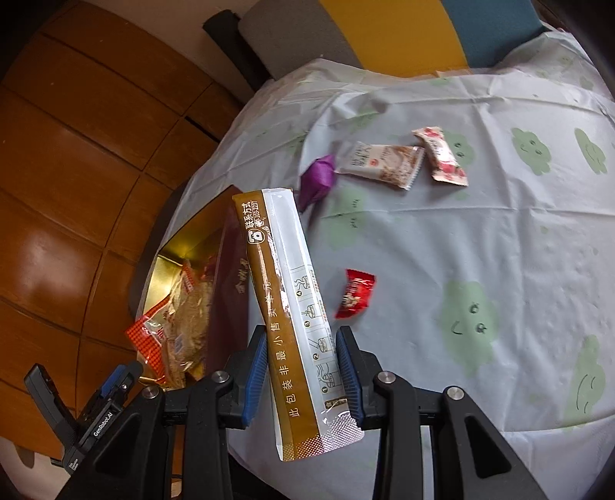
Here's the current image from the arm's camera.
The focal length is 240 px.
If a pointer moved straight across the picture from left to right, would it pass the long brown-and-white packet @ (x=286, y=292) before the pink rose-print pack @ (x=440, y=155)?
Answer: Yes.
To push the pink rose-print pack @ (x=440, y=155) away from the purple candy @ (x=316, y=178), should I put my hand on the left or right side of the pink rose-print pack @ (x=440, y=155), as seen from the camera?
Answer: Left.
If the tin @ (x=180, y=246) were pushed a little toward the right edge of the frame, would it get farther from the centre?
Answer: No.
